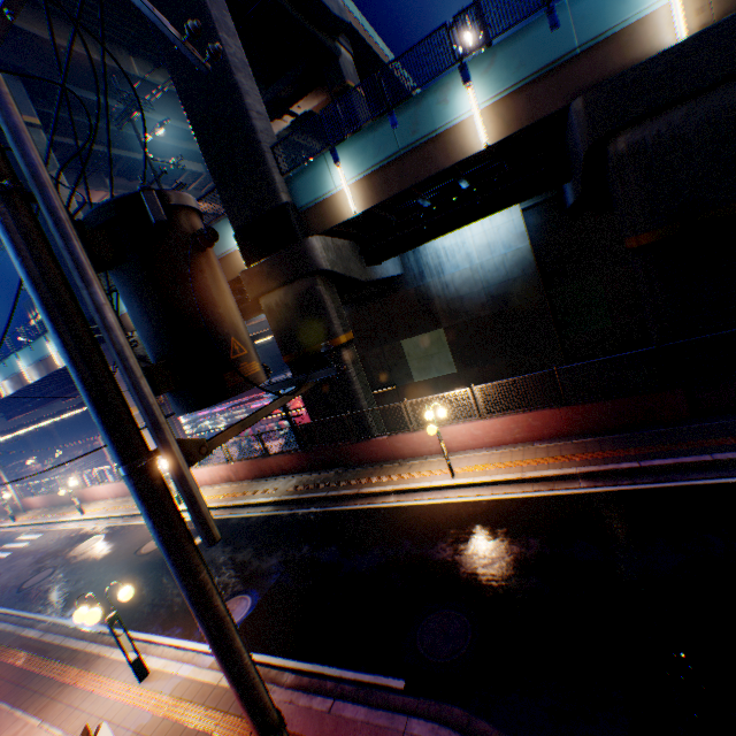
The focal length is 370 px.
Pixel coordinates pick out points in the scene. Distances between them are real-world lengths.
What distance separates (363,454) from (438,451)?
310cm

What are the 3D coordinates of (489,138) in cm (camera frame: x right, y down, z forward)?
(391, -740, 1187)

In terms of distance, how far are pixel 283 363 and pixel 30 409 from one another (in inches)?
1600

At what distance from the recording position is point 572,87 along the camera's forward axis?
10.7 meters

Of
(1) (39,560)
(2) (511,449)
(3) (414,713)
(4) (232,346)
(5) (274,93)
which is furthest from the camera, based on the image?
(5) (274,93)

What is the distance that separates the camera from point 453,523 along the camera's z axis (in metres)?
9.72

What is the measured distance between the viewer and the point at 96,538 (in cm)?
1847

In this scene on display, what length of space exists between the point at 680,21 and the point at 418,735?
16321 mm

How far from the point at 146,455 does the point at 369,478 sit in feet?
38.3

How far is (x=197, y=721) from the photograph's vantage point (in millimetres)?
6652

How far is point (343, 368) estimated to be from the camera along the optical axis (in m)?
4.42

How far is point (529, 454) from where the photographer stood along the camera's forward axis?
1121 cm

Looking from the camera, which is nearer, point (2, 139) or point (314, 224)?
point (314, 224)

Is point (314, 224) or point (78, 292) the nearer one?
point (314, 224)

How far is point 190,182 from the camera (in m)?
39.3

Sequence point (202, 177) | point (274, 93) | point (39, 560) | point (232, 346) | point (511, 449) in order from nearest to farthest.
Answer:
point (232, 346), point (511, 449), point (39, 560), point (274, 93), point (202, 177)

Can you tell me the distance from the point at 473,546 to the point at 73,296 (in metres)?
8.99

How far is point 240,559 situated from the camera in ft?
38.6

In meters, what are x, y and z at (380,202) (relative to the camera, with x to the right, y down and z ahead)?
(0.45, -6.22, 13.86)

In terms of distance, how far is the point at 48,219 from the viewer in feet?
7.34

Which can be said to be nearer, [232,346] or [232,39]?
[232,346]

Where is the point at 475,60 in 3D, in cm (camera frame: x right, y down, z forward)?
(332, -951, 1138)

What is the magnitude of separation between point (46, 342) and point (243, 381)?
31653 mm
